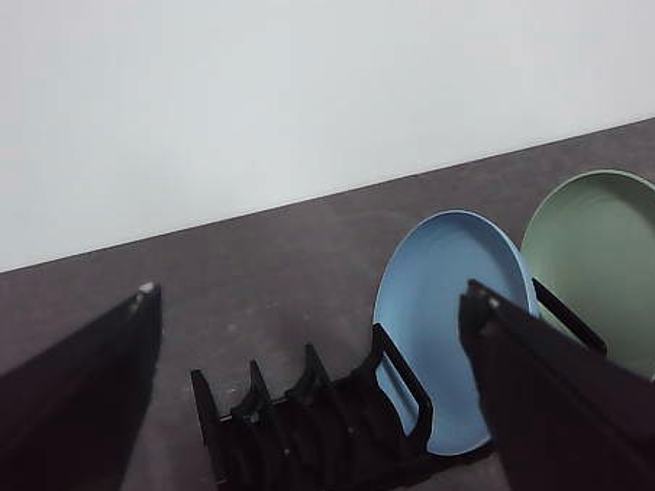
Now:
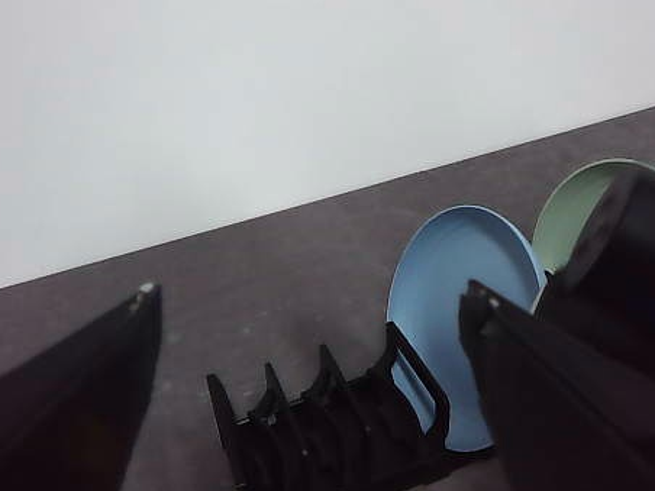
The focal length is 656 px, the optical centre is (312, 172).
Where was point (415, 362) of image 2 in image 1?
[400, 365]
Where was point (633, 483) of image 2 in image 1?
on the gripper
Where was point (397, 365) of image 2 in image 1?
[382, 367]
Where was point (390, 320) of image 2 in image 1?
[377, 322]
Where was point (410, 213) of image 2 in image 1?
[400, 216]
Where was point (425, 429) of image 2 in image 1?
[407, 431]
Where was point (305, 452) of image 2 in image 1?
[287, 451]
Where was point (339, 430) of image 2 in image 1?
[322, 430]
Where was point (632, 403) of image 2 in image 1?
on the gripper
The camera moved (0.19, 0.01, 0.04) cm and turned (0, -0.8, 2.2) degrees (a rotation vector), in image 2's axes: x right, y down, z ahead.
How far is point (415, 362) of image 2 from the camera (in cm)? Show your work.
Same point in image 1: (400, 365)
Lens distortion: small
With the camera's turn undone = (400, 365) rotated by (0, 0.8, -2.2) degrees = (417, 362)
Parallax in x = 417 − 415 = 2 px, too small to triangulate
Estimated depth ≈ 56.7 cm
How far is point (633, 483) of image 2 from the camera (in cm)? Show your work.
Same point in image 1: it moves with the camera, so can't triangulate
Estimated depth ≈ 7.6 cm
